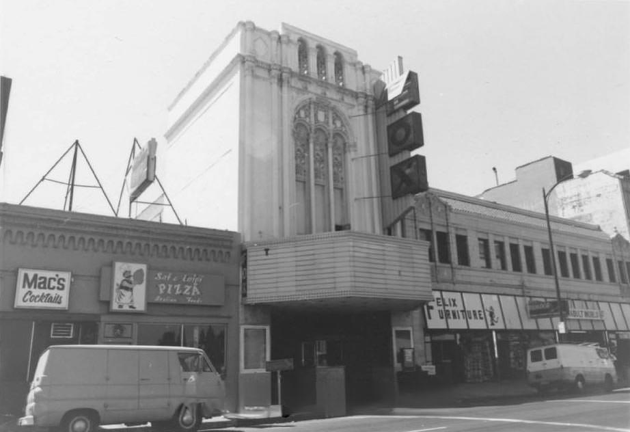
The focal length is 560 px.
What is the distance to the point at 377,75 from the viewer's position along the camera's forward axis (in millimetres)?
30562

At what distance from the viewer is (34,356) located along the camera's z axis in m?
18.8

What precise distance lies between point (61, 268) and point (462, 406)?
15.6 meters

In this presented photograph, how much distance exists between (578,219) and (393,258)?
28872mm

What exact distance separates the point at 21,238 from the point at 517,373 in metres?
27.4

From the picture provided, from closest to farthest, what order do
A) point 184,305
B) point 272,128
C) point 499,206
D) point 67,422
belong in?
point 67,422
point 184,305
point 272,128
point 499,206

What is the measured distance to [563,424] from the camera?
13.8 m

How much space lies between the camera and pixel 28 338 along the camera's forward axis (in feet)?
61.6

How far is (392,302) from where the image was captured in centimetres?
2403

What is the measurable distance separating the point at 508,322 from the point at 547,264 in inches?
277

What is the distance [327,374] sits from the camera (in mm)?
19375

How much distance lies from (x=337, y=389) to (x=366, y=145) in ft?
44.6

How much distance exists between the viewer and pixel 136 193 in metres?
26.9

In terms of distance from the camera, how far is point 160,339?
2111cm

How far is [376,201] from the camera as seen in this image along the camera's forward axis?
2814 centimetres

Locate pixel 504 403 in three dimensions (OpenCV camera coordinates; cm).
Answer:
(736, 728, 2170)

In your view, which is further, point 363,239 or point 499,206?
point 499,206

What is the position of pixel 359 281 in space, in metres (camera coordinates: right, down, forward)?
(1.72, 2.55, 21.81)

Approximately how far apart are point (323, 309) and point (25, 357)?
11787 millimetres

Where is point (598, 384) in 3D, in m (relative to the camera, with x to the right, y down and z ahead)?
(13.83, 8.21, 27.23)

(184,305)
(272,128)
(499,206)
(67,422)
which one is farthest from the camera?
(499,206)

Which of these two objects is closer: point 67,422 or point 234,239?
point 67,422

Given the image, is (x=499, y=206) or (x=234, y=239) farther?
(x=499, y=206)
